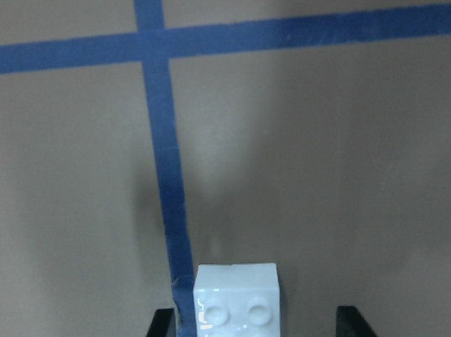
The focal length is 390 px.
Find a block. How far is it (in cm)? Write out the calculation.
Pixel: (235, 296)
Edges: (195, 313), (279, 312)
Size in pixels = sqrt((279 - 195)^2 + (313 - 312)^2) = 84 px
Physical size ≈ 3.2 cm
Depth = focal length * physical size / size in pixels = 390 * 3.2 / 84 = 14.9 cm
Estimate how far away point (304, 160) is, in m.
0.15
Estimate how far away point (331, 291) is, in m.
0.16
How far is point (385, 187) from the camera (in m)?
0.15
